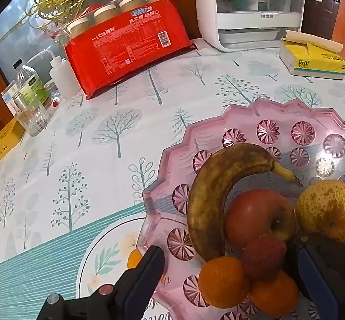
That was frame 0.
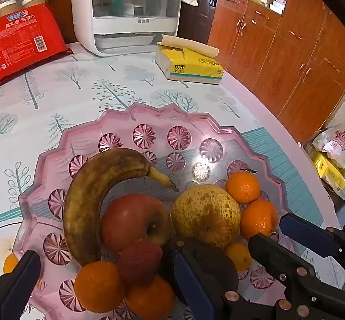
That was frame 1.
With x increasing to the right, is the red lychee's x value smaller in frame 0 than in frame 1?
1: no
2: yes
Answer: 1: no
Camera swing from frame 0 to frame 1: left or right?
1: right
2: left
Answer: 1: right
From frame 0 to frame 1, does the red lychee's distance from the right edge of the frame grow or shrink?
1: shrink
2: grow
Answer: 2: grow
